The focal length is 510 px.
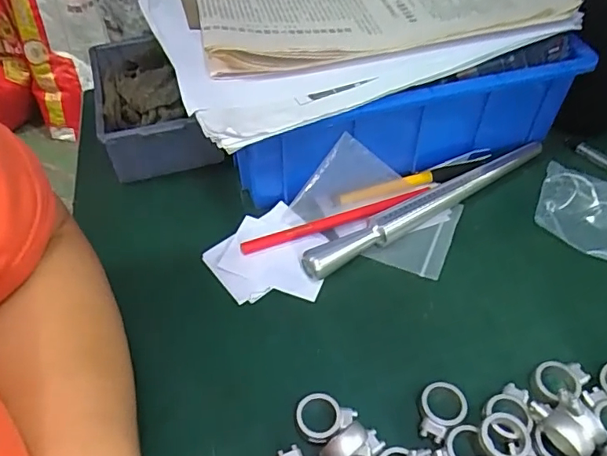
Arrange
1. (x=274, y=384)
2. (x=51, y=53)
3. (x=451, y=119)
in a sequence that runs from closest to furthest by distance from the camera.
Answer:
(x=274, y=384) < (x=451, y=119) < (x=51, y=53)

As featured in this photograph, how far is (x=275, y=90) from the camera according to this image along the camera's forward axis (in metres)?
0.358

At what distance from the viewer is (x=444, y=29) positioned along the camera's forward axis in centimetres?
36.9

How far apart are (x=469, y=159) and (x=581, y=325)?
0.483 feet

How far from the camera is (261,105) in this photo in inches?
13.59

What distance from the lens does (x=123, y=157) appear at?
16.06 inches

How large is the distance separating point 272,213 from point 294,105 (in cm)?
8.7

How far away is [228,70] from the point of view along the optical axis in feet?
1.187

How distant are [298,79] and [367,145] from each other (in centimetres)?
6.9

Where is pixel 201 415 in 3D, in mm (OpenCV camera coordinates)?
(-59, 109, 294)

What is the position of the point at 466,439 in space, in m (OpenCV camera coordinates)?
(0.089, 0.115, 0.276)

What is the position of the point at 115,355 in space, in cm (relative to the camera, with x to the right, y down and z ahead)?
(-9.1, 6.1, 24.3)

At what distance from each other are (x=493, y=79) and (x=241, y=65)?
18.1 centimetres

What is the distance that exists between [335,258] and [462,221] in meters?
0.108

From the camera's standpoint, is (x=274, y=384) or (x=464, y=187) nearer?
(x=274, y=384)

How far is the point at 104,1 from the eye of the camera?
227.3cm

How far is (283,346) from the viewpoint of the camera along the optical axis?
0.324m

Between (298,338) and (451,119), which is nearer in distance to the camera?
(298,338)

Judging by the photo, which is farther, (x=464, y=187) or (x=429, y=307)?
(x=464, y=187)

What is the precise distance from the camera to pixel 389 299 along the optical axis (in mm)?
347

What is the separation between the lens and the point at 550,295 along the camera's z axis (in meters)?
0.343

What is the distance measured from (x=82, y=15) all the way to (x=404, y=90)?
1761 mm

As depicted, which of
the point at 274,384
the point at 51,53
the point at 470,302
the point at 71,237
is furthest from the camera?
the point at 51,53
